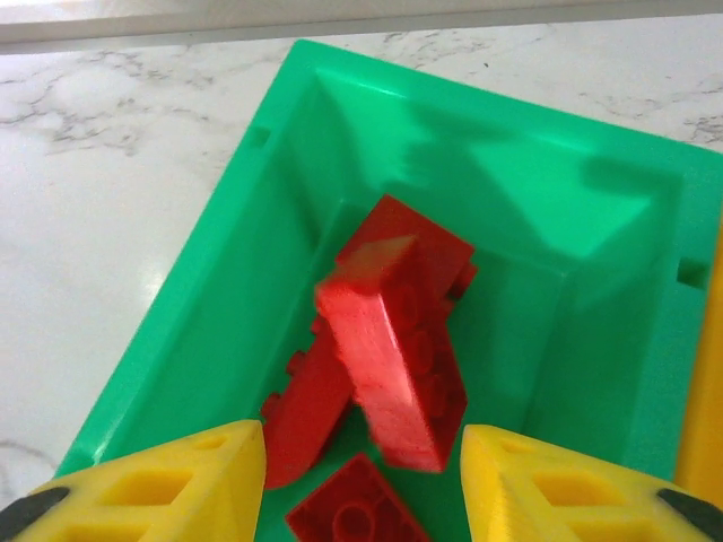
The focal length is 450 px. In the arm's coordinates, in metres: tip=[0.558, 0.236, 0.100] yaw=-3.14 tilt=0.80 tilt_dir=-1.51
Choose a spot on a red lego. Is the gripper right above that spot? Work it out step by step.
Red lego: pixel (355, 507)
Going straight down, the gripper lands at: (375, 446)
Offset right in the picture ≈ -0.006 m
Offset up in the picture ≈ -0.017 m
Picture right, in the arm's axes = (cos(yaw), sin(yaw)) = (cos(-3.14), sin(-3.14)) = (-1.000, -0.002)
Picture up, in the arm's axes = (-sin(yaw), cos(yaw)) = (0.002, -1.000)
Move = offset right · picture right + offset up · picture up = -0.006 · (-1.000, -0.002) + (-0.017) · (0.002, -1.000) = (0.006, 0.017) m
Target = tip + move = (0.558, 0.236) + (0.006, 0.017) = (0.564, 0.253) m
Distance to move = √(0.006² + 0.017²) = 0.018 m
Lined up (within 0.02 m)? 0.018 < 0.02, so yes
